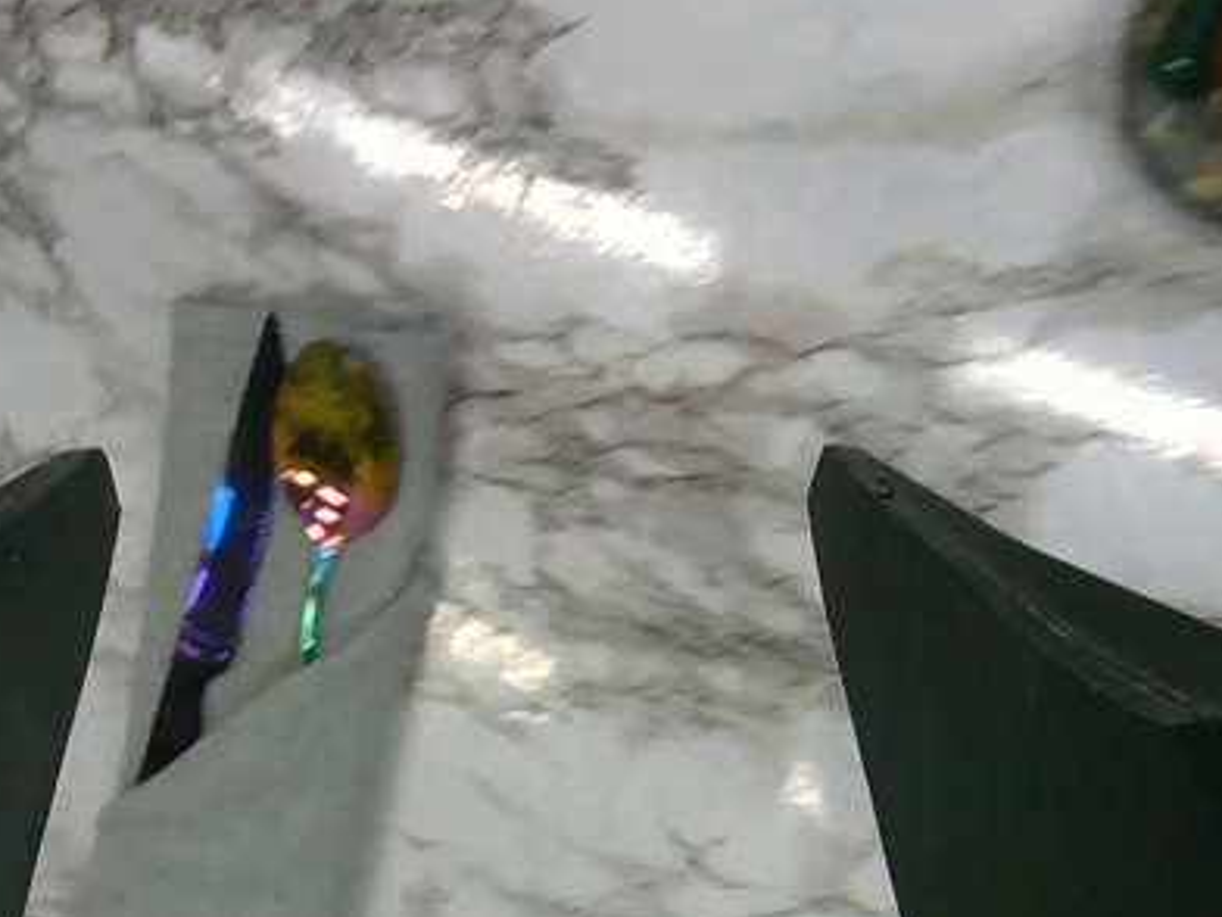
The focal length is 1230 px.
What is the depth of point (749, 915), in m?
0.365
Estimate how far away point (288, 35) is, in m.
0.410
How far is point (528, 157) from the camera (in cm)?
38.8
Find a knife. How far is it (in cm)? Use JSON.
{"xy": [238, 513], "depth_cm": 38.8}
